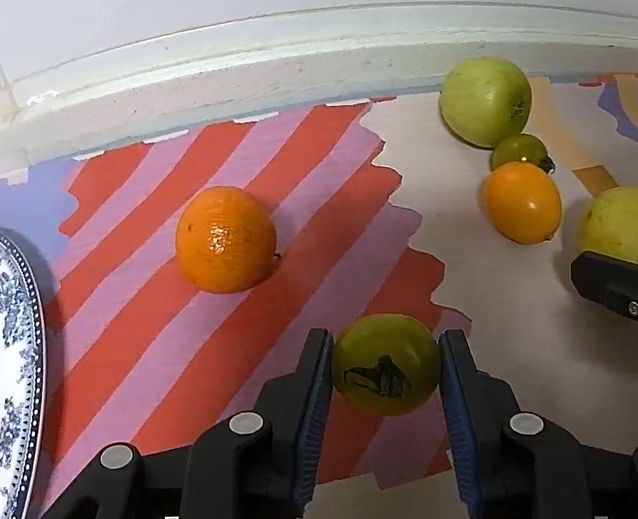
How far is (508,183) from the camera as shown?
0.170m

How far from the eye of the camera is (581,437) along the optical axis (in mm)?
127

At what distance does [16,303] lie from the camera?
0.542 feet

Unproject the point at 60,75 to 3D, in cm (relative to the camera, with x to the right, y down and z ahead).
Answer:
(-15.2, -9.9, 20.3)

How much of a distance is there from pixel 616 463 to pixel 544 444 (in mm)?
16

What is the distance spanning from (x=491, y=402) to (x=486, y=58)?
182 mm

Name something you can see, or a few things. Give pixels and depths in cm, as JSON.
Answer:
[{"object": "striped cloth", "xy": [120, 318], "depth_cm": 17.1}]

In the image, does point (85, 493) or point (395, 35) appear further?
point (395, 35)

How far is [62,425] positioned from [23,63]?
0.191m

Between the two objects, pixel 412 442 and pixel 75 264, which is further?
pixel 75 264

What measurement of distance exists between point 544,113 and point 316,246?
168mm

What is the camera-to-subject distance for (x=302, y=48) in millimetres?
216

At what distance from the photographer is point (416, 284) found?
0.173 meters

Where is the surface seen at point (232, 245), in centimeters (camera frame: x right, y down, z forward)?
(-3.1, -0.5, 15.7)

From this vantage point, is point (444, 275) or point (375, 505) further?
point (444, 275)

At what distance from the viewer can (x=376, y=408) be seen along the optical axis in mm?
111

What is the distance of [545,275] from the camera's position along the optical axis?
0.558ft

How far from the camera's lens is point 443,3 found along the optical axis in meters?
0.214
